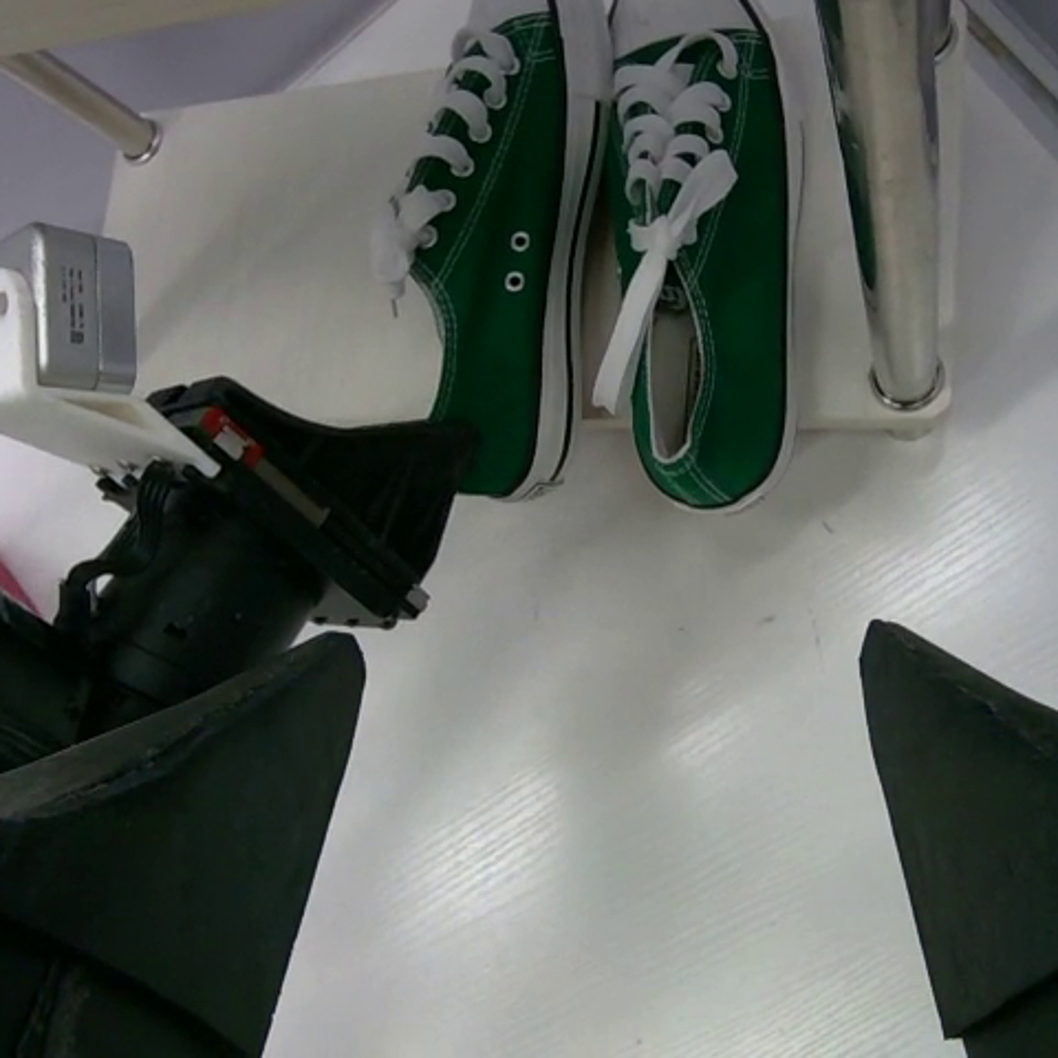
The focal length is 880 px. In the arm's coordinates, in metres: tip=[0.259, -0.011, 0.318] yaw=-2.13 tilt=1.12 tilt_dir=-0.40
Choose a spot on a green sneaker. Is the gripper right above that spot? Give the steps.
Green sneaker: pixel (486, 225)
Where the gripper would land: (830, 701)
Gap right in the picture ≈ -0.108 m
Gap up in the picture ≈ 0.190 m
Picture right, in the arm's axes = (cos(yaw), sin(yaw)) = (cos(-2.13), sin(-2.13)) = (-0.531, -0.848)
Picture up, in the arm's axes = (-sin(yaw), cos(yaw)) = (0.848, -0.531)
Move = gap right × picture right + gap up × picture up = -0.108 × (-0.531, -0.848) + 0.190 × (0.848, -0.531) = (0.218, -0.009) m
New position = tip + move = (0.259, -0.011) + (0.218, -0.009) = (0.477, -0.020) m
Distance to move = √(0.218² + (-0.009)²) = 0.218 m
Lined up (within 0.02 m)? 0.218 ≥ 0.02, so no
